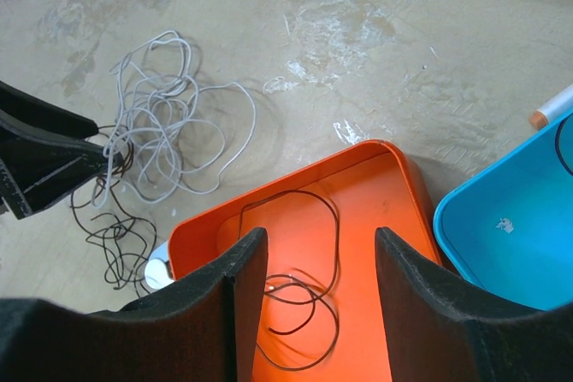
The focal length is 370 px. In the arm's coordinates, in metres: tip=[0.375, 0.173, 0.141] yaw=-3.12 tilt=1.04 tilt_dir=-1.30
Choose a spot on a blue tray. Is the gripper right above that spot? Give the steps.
Blue tray: at (547, 257)
Where the gripper would land: (391, 231)
Error right in the image ≈ 0.099 m
Error up in the image ≈ -0.017 m
Image right, in the arm's axes = (cos(yaw), sin(yaw)) = (cos(-3.12), sin(-3.12)) = (-1.000, -0.022)
Image up, in the arm's axes = (-sin(yaw), cos(yaw)) = (0.022, -1.000)
Move = error right × image right + error up × image up = 0.099 × (-1.000, -0.022) + (-0.017) × (0.022, -1.000) = (-0.099, 0.015) m
New position = tip + move = (0.375, 0.173) + (-0.099, 0.015) = (0.276, 0.188) m
Length of the move = √((-0.099)² + 0.015²) = 0.100 m
Lined up (within 0.02 m)? 0.100 ≥ 0.02, so no
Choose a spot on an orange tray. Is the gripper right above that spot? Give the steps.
Orange tray: at (366, 177)
Where the gripper would land: (391, 231)
Error right in the image ≈ -0.017 m
Error up in the image ≈ 0.039 m
Image right, in the arm's axes = (cos(yaw), sin(yaw)) = (cos(-3.12), sin(-3.12)) = (-1.000, -0.022)
Image up, in the arm's axes = (-sin(yaw), cos(yaw)) = (0.022, -1.000)
Move = error right × image right + error up × image up = -0.017 × (-1.000, -0.022) + 0.039 × (0.022, -1.000) = (0.018, -0.039) m
New position = tip + move = (0.375, 0.173) + (0.018, -0.039) = (0.393, 0.134) m
Length of the move = √(0.018² + (-0.039)²) = 0.043 m
Lined up (within 0.02 m)? 0.043 ≥ 0.02, so no
